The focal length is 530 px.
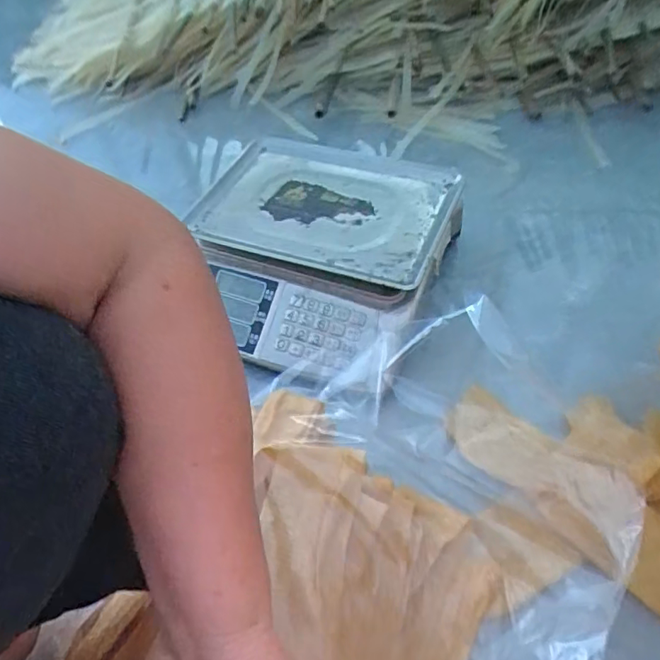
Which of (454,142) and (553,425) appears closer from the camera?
(553,425)

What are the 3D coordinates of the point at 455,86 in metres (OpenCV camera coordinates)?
(0.238, -0.461, 1.003)

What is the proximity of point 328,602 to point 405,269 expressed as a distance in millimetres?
376

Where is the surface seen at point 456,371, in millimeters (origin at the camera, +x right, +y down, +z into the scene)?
(153, 50, 643)

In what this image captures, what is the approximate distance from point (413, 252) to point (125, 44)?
95.6 cm

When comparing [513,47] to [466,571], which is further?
[513,47]

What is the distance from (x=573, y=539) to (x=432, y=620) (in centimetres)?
16.2

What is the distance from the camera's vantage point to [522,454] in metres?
0.557

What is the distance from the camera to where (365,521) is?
0.462 m

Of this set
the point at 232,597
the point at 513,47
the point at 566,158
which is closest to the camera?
the point at 232,597

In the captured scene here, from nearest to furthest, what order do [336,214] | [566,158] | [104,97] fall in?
[336,214] → [566,158] → [104,97]

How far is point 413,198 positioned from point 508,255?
0.174 m

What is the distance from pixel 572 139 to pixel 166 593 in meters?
0.961

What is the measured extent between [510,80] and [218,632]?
107.4cm

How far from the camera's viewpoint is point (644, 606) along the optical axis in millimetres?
478

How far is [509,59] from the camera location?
3.385ft

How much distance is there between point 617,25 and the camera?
3.035 feet

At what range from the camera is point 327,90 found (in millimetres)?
1219

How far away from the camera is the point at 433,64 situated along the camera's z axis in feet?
3.118

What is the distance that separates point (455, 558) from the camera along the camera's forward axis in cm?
50.0

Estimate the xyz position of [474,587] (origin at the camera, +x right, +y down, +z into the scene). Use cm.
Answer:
(13.3, 23.8, 49.1)

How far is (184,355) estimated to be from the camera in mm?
270

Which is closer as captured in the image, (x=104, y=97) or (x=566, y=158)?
(x=566, y=158)
